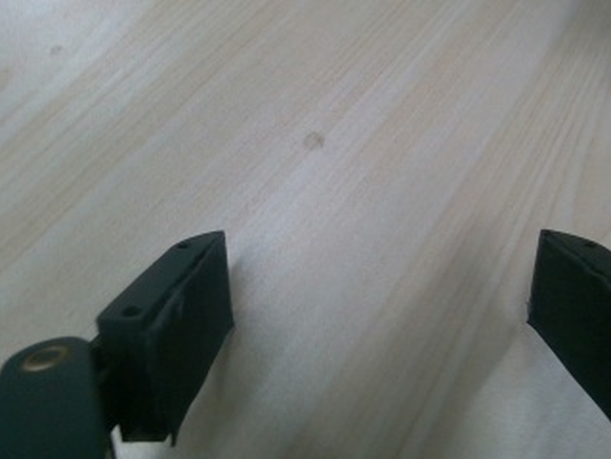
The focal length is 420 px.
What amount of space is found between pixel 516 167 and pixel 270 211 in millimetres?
77

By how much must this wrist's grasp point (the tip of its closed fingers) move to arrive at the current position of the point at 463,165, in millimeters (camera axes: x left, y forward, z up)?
(-29, 11, 27)

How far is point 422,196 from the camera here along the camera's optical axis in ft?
0.392

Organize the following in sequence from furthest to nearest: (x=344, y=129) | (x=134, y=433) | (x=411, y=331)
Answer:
(x=344, y=129), (x=411, y=331), (x=134, y=433)

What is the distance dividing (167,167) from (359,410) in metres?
0.084

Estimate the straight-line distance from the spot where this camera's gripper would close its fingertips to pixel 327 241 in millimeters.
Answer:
14

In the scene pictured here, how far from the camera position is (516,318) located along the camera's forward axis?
0.348 feet

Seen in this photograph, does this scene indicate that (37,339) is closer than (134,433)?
No

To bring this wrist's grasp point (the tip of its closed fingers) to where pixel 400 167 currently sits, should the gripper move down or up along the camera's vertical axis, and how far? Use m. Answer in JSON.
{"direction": "up", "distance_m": 0.026}

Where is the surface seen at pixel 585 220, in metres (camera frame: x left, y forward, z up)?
(-0.084, 0.117, 0.003)

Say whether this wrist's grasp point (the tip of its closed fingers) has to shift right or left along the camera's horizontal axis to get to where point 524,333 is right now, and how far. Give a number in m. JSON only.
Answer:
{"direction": "right", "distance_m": 0.039}

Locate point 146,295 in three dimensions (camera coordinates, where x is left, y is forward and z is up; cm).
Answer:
(2.5, 6.8, -1.0)

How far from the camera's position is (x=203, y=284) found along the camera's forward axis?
0.079m

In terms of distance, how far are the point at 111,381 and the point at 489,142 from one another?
118 millimetres

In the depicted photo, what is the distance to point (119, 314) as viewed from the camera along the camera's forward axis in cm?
6.3

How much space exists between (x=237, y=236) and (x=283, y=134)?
0.035m

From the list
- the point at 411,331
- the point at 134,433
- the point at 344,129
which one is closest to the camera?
the point at 134,433

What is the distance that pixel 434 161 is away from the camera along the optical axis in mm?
123

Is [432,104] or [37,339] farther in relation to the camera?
[432,104]

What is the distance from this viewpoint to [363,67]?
0.136 meters

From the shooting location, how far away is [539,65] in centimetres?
13.8

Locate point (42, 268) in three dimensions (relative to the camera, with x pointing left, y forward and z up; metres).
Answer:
(0.067, 0.112, -0.010)

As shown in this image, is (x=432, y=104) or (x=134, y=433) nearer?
(x=134, y=433)

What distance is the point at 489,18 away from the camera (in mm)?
146

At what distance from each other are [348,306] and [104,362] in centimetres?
6.0

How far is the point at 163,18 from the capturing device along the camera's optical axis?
14.3cm

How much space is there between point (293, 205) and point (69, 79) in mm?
81
